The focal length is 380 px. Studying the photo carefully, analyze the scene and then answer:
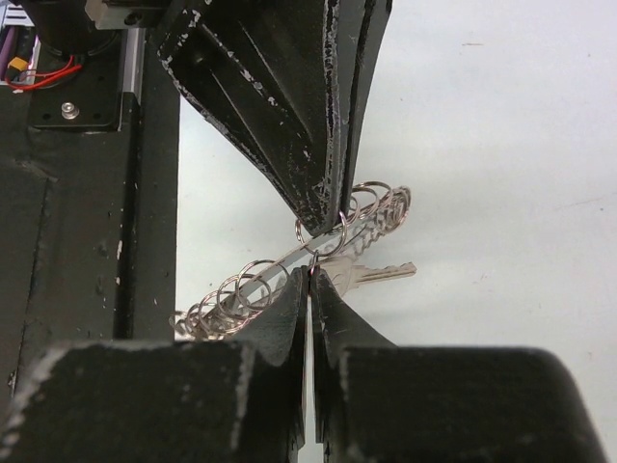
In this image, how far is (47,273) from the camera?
281 millimetres

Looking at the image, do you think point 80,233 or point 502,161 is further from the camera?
point 502,161

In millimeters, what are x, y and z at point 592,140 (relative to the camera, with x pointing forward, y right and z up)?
(399, 299, 100)

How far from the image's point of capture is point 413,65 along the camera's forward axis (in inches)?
15.84

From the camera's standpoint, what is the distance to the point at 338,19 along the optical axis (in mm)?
104

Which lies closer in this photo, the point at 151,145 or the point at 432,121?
the point at 151,145

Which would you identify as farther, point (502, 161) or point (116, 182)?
point (502, 161)

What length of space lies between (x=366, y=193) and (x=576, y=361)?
0.744 ft

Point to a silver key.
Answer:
(378, 273)

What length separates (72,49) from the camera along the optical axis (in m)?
0.331

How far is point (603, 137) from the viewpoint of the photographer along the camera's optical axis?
40.2 centimetres

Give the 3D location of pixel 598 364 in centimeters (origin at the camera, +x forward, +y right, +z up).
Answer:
(31.5, 24.1, -11.0)

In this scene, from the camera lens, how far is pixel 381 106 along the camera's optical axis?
0.378 metres

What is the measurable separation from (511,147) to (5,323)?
46.3cm

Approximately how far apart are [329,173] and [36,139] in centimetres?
31.1

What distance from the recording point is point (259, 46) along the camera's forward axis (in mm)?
117

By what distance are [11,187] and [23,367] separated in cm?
14.2

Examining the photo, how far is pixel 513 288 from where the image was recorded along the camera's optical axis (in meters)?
0.329
